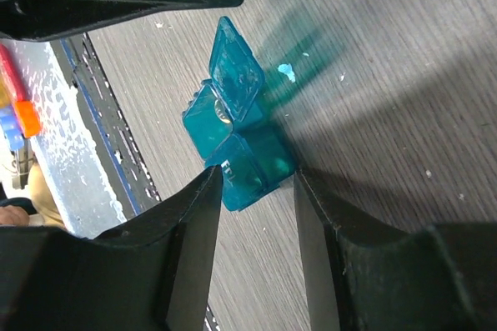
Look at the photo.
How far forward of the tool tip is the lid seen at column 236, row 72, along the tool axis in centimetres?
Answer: 1.1 cm from the fingertips.
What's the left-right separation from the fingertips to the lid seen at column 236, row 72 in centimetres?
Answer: It's 0.7 cm to the left.
